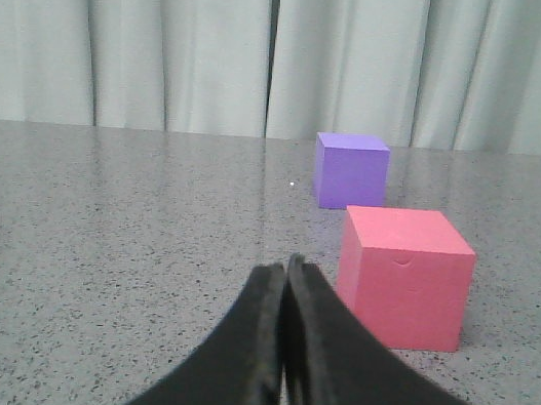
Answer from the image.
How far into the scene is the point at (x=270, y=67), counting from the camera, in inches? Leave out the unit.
27.6
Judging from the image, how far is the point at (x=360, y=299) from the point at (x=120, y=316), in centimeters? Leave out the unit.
13.6
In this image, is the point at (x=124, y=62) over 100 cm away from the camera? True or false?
false
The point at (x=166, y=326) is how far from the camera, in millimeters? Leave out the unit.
286
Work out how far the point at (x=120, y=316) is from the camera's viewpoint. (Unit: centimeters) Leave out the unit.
29.3
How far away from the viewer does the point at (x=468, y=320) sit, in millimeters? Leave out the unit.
310
